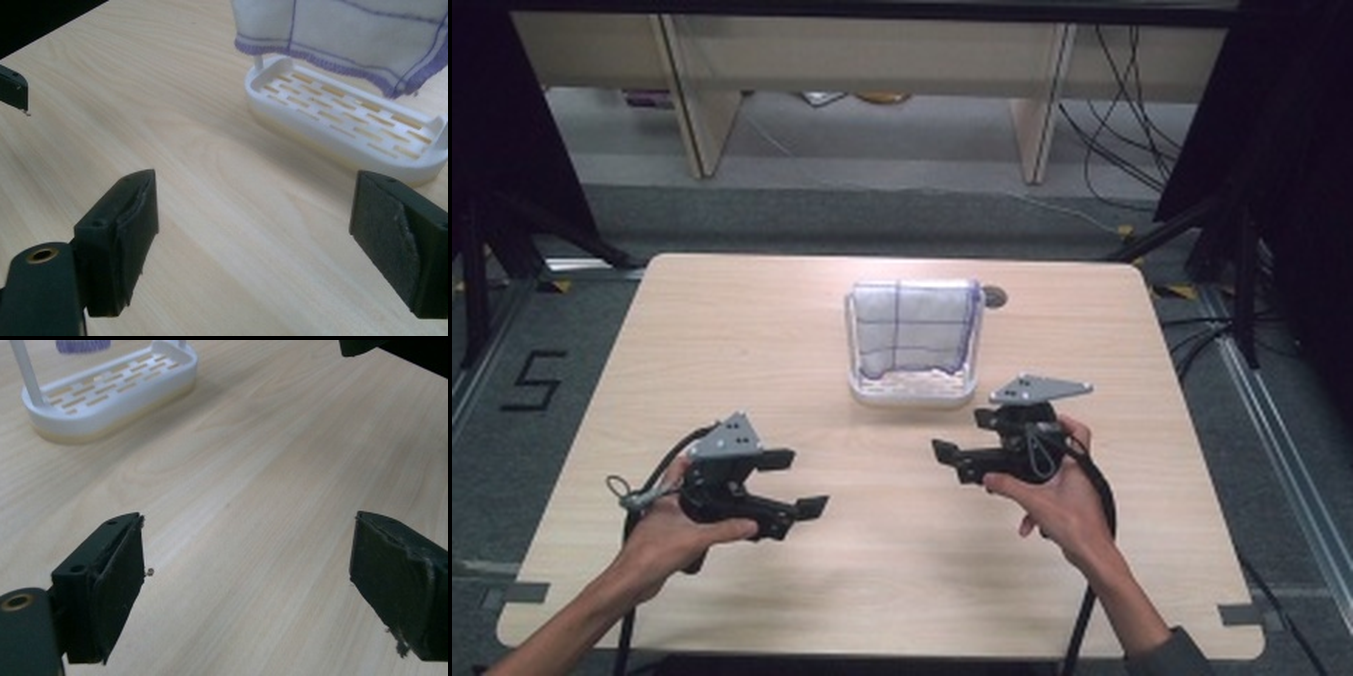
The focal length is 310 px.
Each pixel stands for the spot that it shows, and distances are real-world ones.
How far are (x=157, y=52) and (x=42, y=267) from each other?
0.35 m

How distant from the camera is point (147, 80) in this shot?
13.18 inches

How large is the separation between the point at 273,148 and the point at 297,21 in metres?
0.10

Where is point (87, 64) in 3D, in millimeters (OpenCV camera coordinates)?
(-168, -127, 375)

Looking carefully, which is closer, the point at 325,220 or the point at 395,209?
the point at 395,209

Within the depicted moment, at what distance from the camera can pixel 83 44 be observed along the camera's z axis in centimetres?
40.9

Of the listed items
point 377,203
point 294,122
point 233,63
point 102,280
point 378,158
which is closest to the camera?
point 102,280

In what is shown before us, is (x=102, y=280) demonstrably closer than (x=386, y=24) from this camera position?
Yes

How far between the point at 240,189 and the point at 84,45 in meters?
0.32

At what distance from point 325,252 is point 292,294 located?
0.112ft

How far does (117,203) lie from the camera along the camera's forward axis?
77 mm

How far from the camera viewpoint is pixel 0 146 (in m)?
0.31

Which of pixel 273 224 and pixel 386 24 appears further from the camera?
pixel 273 224

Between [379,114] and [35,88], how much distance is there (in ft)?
1.22

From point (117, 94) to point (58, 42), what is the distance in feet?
0.58

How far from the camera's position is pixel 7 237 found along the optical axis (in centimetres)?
24.0

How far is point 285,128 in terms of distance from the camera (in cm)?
24.5

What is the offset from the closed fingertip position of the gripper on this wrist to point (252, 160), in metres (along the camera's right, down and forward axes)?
(0.013, -0.013, 0.132)

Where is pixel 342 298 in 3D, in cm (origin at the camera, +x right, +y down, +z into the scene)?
(6.8, 7.5, 17.3)

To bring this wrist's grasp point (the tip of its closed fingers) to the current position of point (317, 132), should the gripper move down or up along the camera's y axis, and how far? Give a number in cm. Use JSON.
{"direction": "up", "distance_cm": 3.3}

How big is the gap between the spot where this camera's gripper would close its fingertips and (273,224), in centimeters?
10.3

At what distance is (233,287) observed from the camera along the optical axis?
0.19 m

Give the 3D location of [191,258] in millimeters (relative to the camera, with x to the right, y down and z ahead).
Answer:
(-22, 60, 203)

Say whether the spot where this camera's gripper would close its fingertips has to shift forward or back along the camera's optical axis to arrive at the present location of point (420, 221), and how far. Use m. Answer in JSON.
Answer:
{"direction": "back", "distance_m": 0.041}

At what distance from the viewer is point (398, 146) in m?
0.21

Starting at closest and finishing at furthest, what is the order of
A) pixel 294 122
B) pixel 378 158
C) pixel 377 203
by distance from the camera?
pixel 377 203 → pixel 378 158 → pixel 294 122

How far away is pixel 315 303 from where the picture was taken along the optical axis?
0.17 meters
